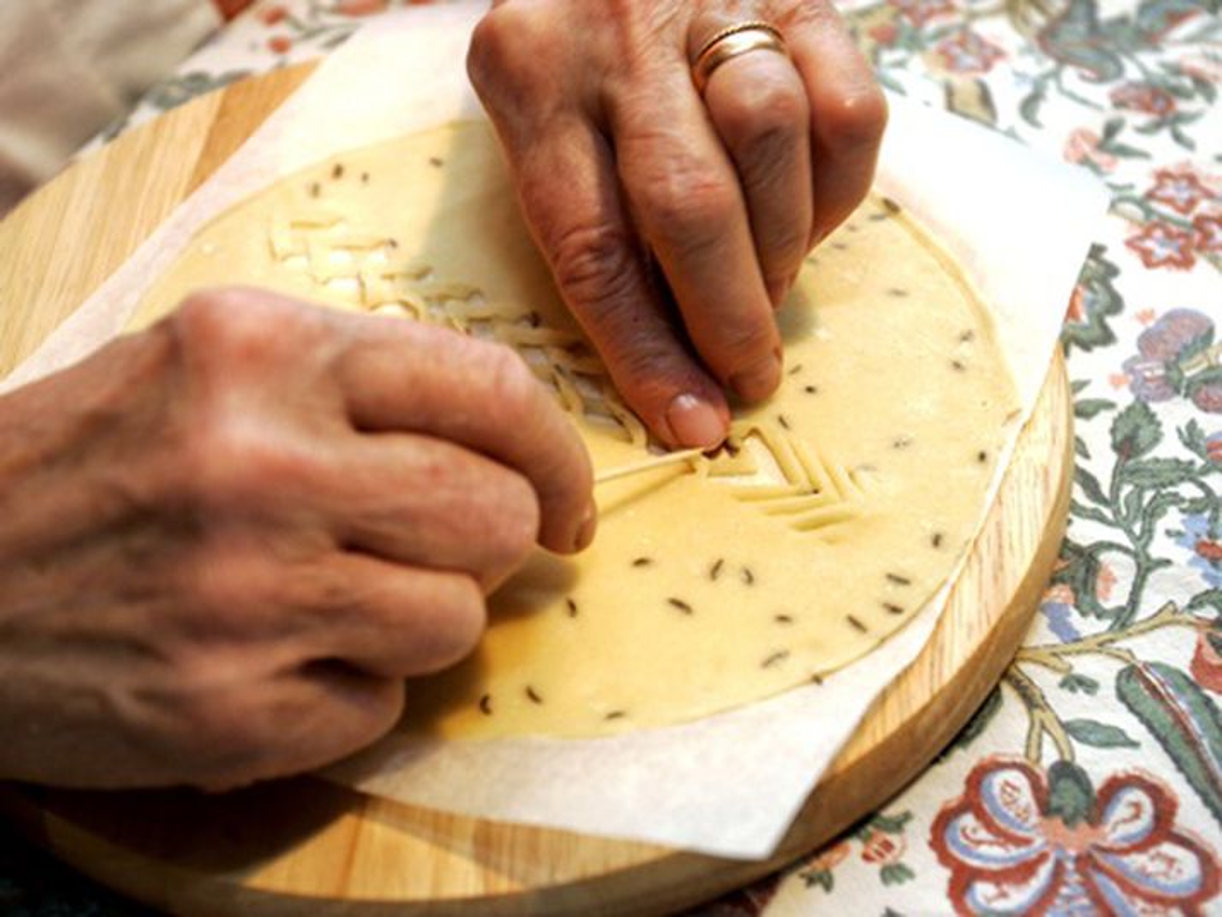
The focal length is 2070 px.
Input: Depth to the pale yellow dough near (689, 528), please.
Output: 46.8 cm
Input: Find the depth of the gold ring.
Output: 47.2 cm
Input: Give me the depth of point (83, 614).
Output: 40.1 cm
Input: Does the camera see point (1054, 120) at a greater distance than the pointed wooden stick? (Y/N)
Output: Y
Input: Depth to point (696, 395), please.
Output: 48.5 cm
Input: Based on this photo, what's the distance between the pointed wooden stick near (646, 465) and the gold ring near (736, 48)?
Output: 9.7 cm
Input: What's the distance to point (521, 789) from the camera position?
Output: 42.5 cm
